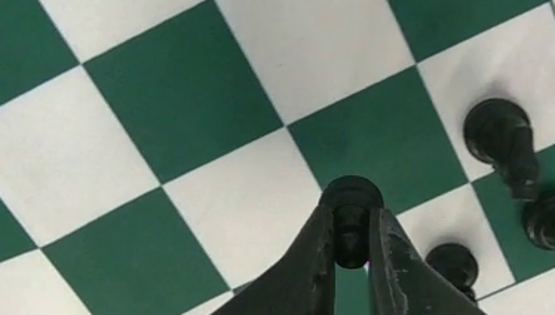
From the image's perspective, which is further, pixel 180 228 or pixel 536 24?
pixel 180 228

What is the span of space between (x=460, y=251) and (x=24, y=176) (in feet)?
0.39

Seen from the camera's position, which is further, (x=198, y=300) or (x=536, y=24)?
(x=198, y=300)

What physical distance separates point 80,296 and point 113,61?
6.9 centimetres

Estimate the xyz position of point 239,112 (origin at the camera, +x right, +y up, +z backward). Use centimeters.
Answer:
(-0.9, 1.2, -16.6)

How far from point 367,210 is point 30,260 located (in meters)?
0.10

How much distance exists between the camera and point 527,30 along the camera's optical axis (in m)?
0.15

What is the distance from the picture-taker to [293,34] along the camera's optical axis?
15.8cm

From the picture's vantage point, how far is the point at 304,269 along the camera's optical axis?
0.10 meters

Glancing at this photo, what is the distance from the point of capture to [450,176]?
0.17 m

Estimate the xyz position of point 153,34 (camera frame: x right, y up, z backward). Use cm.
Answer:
(-2.9, 3.0, -16.0)

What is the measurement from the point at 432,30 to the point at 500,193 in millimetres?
51

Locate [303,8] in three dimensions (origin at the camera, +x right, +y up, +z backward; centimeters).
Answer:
(0.7, 3.6, -15.6)

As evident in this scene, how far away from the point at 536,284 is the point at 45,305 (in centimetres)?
14.2

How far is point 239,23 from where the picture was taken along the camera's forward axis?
0.16m

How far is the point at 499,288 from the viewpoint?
0.604ft

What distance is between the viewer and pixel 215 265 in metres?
0.18

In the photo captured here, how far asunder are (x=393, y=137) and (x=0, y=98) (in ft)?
0.33

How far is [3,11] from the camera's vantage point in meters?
0.16

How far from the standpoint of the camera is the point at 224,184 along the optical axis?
0.17 meters
